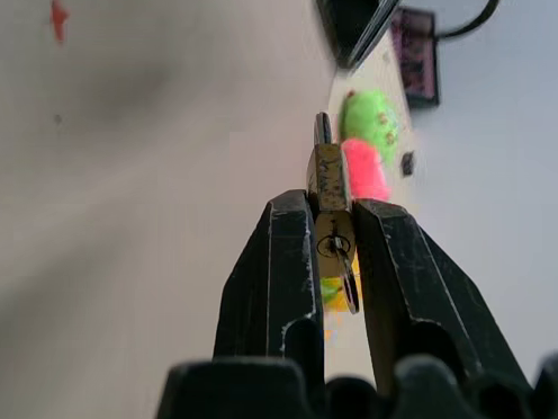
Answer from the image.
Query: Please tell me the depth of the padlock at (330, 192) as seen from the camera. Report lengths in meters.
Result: 0.102 m
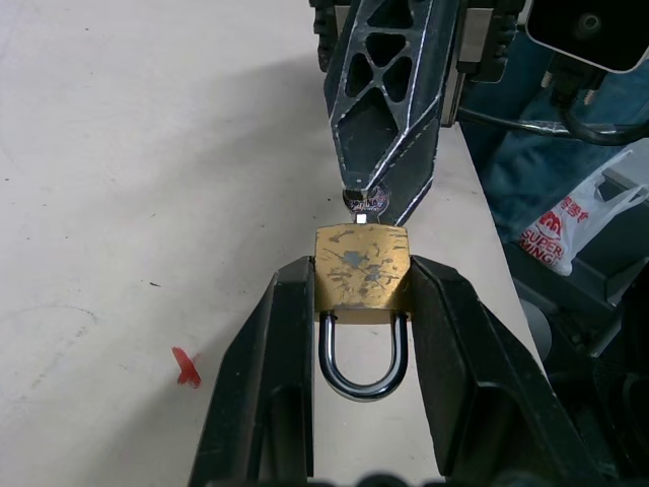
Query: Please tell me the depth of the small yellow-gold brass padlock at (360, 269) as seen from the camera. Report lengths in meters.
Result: 0.094 m
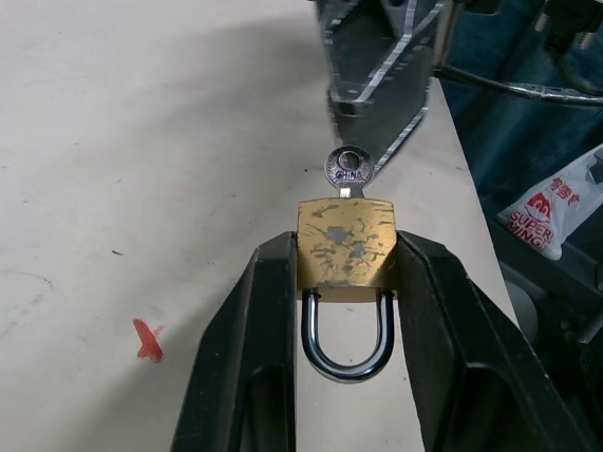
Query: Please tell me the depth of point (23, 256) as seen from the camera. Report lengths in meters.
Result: 0.145 m
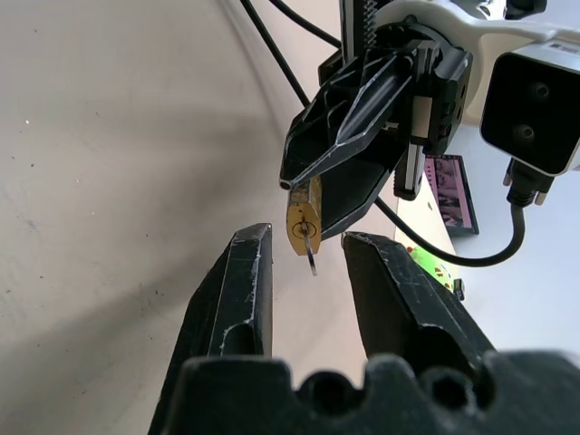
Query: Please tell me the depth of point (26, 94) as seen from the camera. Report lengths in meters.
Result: 0.122 m
